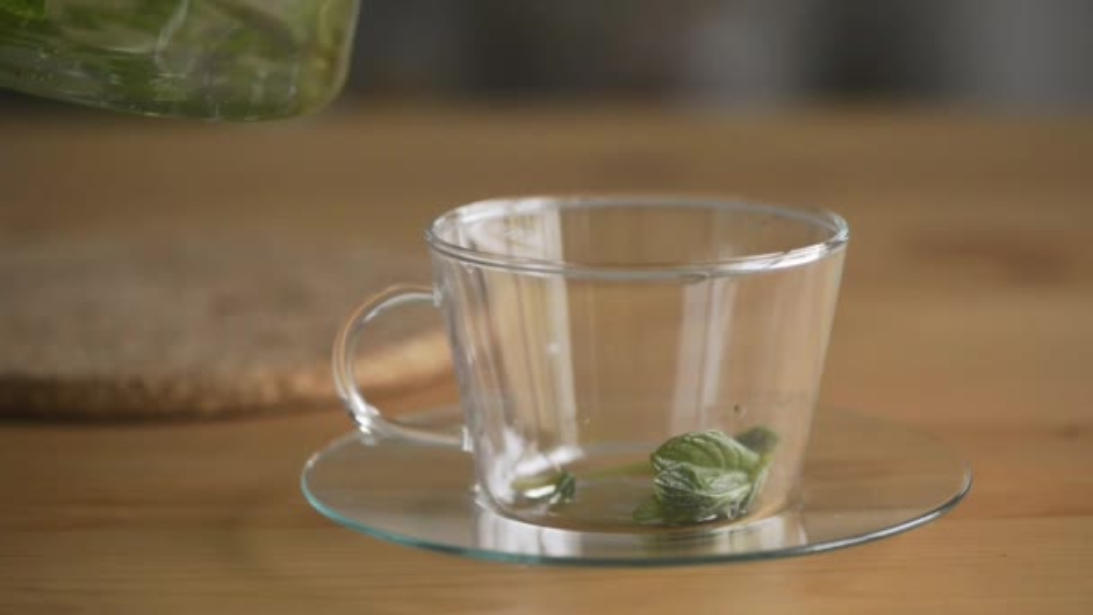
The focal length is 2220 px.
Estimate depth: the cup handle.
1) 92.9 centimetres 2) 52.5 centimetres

2

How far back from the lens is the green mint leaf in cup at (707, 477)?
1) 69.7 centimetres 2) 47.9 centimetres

2

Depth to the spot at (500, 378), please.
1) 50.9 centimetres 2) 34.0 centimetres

1

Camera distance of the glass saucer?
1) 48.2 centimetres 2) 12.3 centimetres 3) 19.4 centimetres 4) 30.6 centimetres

1

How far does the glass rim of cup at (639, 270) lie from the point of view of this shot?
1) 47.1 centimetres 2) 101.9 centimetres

1

